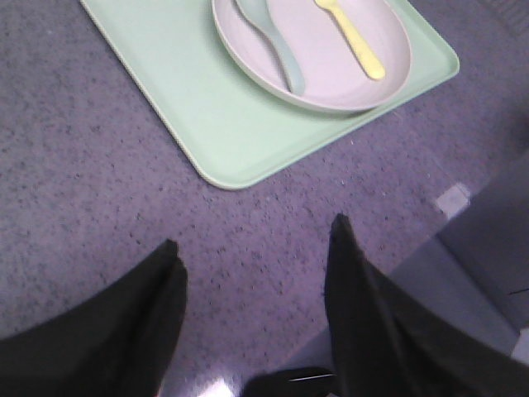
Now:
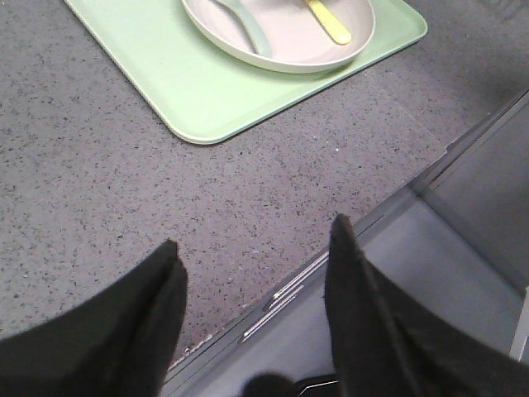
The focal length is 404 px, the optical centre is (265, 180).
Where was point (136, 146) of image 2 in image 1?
[161, 188]
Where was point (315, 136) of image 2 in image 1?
[343, 182]
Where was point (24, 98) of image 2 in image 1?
[41, 125]
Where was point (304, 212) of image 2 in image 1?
hidden
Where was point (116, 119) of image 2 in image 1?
[140, 155]
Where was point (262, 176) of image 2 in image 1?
[289, 226]
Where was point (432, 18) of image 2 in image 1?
[462, 52]
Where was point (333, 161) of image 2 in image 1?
[360, 211]
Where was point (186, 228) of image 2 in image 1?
[211, 284]
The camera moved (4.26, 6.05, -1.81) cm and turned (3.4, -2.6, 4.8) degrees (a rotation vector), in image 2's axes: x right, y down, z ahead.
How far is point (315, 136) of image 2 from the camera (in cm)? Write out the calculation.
In image 1: (343, 182)
Lens distortion: small
Corrected for the turn = (343, 182) rotated by (-3.4, 2.6, -4.8) degrees = (363, 199)
Shift in y = 199 - 136 = 63 px
Pixels from centre = 199 - 180 = 19 px
Depth = (focal length * move down - pixels from centre * move ahead) / shift = (404 * 6.05 - 19 * (-1.81)) / 63 = (2444.2 - (-34.39)) / 63 = 2478.59 / 63 = 39.3 cm
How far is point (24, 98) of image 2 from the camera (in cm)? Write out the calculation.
In image 1: (41, 125)
Lens distortion: small
Corrected for the turn = (41, 125) rotated by (-3.4, 2.6, -4.8) degrees = (63, 168)
Shift in y = 168 - 98 = 70 px
Pixels from centre = 168 - 180 = -12 px
Depth = (focal length * move down - pixels from centre * move ahead) / shift = (404 * 6.05 - (-12) * (-1.81)) / 70 = (2444.2 - 21.72) / 70 = 2422.48 / 70 = 34.6 cm
